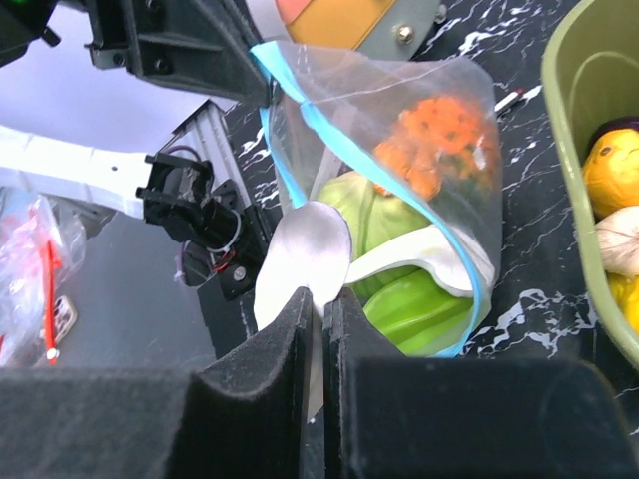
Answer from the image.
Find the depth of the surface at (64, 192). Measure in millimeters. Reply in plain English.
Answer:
In camera coordinates, the surface at (64, 192) has a depth of 497 millimeters.
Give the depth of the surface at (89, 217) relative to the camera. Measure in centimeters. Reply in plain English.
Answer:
The surface at (89, 217) appears at a camera distance of 85.0 centimeters.
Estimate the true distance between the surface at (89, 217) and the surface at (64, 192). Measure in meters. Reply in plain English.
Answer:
Taking depth into account, the surface at (89, 217) and the surface at (64, 192) are 0.385 meters apart.
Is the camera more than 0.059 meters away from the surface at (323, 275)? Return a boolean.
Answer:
True
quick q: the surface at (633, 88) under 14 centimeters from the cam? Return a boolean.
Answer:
False
